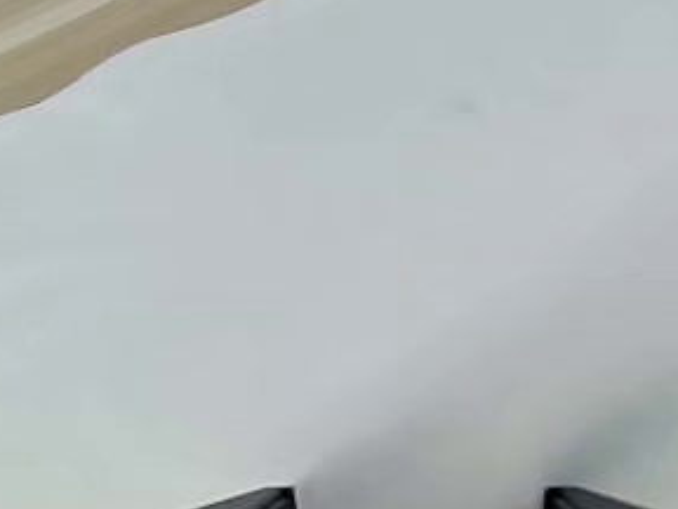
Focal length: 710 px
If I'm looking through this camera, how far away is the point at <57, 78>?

The depth is 204 mm.

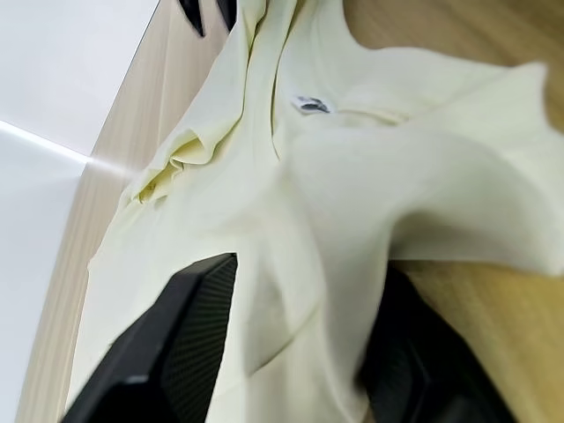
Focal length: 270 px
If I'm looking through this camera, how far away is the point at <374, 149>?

The depth is 95 mm.

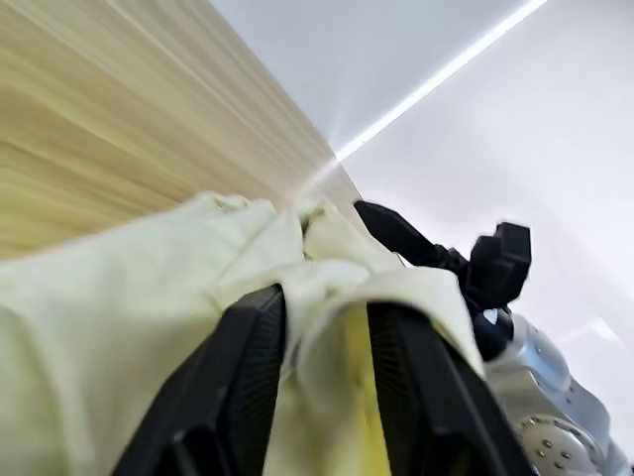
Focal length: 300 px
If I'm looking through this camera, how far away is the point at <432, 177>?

The depth is 844 mm.

